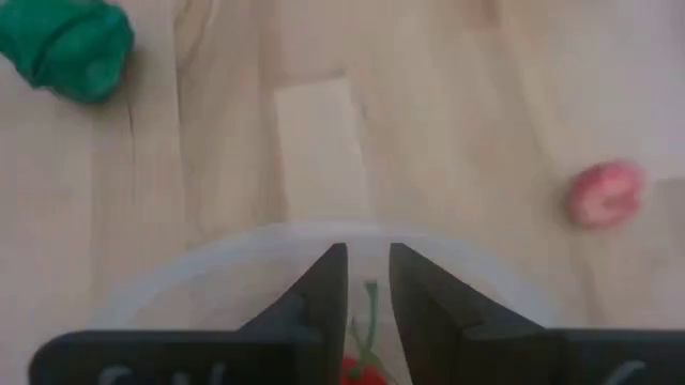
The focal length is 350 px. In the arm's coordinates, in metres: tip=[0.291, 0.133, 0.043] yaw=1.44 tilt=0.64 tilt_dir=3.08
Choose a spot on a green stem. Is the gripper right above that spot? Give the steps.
Green stem: at (371, 317)
Going straight down, the gripper lands at: (367, 267)
Offset right in the image: about 0.002 m
Offset up in the image: about -0.022 m
Image right, in the arm's axes = (cos(yaw), sin(yaw)) = (cos(1.44), sin(1.44)) = (0.130, 0.991)
Image up, in the arm's axes = (-sin(yaw), cos(yaw)) = (-0.991, 0.130)
Move = offset right * image right + offset up * image up = 0.002 * (0.130, 0.991) + (-0.022) * (-0.991, 0.130) = (0.022, -0.001) m
Target = tip + move = (0.291, 0.133) + (0.022, -0.001) = (0.313, 0.132) m
Length of the move = sqrt(0.022^2 + (-0.001)^2) = 0.022 m
Lined up (within 0.02 m)? 0.022 >= 0.02, so no
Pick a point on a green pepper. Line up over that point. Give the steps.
Green pepper: at (64, 48)
Going straight down, the gripper lands at: (367, 267)
Offset right in the image: about -0.135 m
Offset up in the image: about 0.094 m
Image right, in the arm's axes = (cos(yaw), sin(yaw)) = (cos(1.44), sin(1.44)) = (0.130, 0.991)
Image up, in the arm's axes = (-sin(yaw), cos(yaw)) = (-0.991, 0.130)
Move = offset right * image right + offset up * image up = -0.135 * (0.130, 0.991) + 0.094 * (-0.991, 0.130) = (-0.111, -0.122) m
Target = tip + move = (0.291, 0.133) + (-0.111, -0.122) = (0.180, 0.011) m
Length of the move = sqrt((-0.111)^2 + (-0.122)^2) = 0.165 m
Lined up before moving (within 0.02 m)? 0.165 >= 0.02, so no
